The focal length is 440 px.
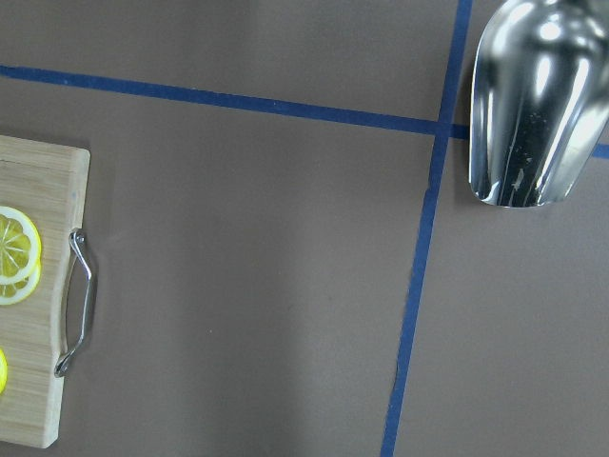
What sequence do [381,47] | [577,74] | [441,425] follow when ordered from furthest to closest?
[441,425], [381,47], [577,74]

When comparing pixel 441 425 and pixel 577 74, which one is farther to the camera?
pixel 441 425

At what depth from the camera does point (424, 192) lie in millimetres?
329

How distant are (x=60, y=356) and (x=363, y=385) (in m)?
0.238

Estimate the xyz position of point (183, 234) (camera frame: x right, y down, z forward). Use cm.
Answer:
(-9.5, 0.6, 34.3)

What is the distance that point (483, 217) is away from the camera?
328 millimetres

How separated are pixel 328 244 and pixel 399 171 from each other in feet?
0.248

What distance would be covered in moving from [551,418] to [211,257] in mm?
290

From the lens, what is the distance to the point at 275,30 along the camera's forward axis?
325 mm

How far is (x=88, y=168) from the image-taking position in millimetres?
339

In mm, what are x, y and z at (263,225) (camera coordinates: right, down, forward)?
(-33, -1, 338)

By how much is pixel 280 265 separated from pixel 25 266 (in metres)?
0.190

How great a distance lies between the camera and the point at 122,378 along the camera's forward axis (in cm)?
35.6

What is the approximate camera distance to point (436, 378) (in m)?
0.341

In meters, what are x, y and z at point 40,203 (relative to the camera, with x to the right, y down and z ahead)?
(-0.198, -0.018, 0.329)

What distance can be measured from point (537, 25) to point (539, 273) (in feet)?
0.569

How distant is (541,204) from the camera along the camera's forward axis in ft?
1.022

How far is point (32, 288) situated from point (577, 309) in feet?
1.348

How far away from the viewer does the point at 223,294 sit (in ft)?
1.132

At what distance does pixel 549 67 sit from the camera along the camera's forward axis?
28.8cm

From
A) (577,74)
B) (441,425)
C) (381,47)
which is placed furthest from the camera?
(441,425)

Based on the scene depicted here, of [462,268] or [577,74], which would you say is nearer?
[577,74]
